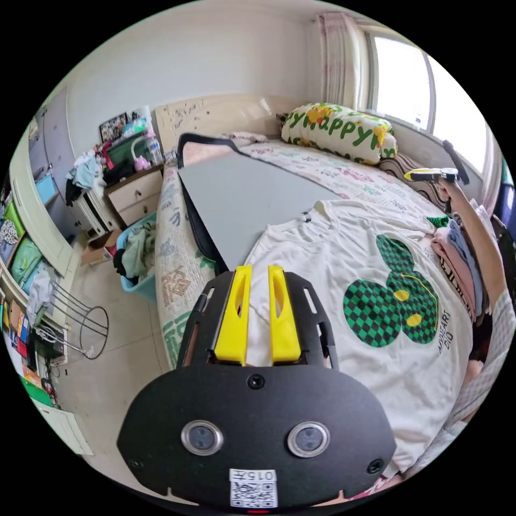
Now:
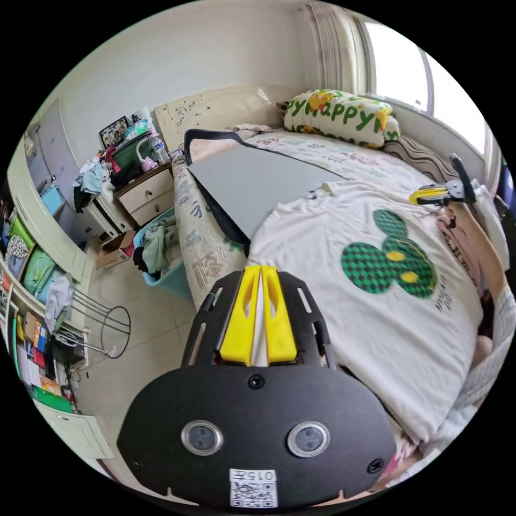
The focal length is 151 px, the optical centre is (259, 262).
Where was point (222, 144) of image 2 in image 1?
[216, 150]
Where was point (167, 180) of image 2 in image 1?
[158, 182]
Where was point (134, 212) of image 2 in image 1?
[122, 210]
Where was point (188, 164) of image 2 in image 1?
[180, 167]
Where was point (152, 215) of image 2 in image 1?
[139, 216]
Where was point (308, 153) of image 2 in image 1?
[301, 165]
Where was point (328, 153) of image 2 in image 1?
[322, 167]
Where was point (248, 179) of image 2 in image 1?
[233, 188]
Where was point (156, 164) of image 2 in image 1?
[149, 164]
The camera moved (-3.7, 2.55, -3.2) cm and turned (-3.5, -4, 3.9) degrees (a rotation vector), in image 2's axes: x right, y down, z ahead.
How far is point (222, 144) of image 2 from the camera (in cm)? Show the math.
In image 1: (216, 150)
Lens distortion: too large to triangulate
Depth by eye ≈ 98.8 cm
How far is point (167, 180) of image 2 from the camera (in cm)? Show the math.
In image 1: (158, 182)
Lens distortion: too large to triangulate
Depth by eye ≈ 105.2 cm
